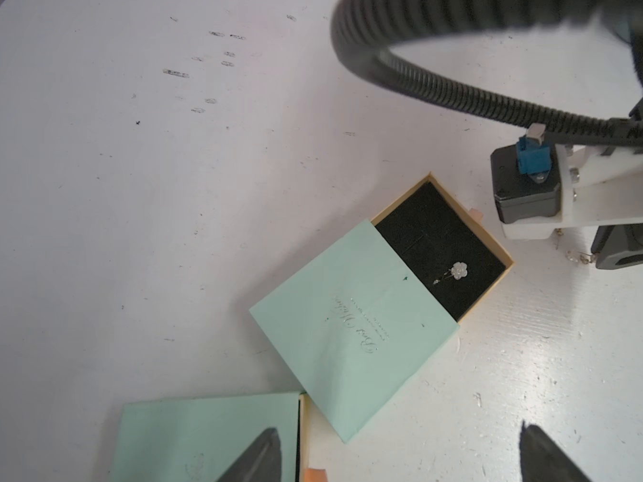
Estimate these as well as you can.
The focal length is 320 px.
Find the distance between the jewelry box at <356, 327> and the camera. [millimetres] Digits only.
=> 190
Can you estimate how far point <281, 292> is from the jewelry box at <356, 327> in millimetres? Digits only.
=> 49
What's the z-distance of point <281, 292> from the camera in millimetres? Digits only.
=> 199
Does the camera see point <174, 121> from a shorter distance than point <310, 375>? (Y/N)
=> N.
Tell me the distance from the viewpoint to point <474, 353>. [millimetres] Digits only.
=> 212
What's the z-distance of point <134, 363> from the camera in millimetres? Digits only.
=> 231
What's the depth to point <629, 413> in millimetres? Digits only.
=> 193
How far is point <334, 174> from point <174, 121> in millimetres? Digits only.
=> 142
